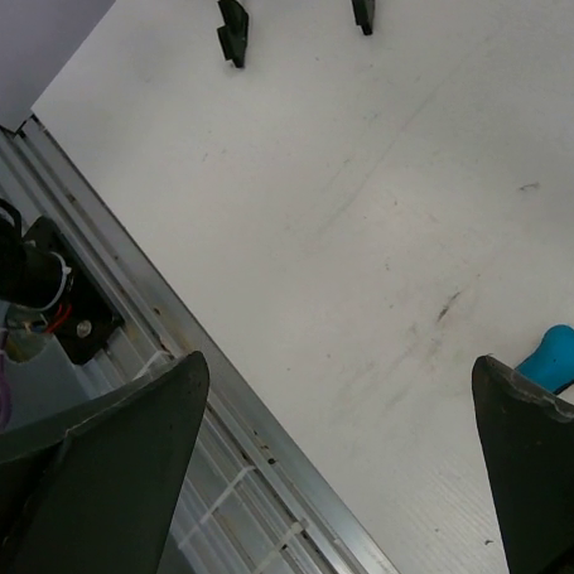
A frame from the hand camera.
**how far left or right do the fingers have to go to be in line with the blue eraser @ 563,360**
0.139 meters to the right or so.

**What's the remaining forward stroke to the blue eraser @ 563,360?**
About 0.098 meters along the axis.

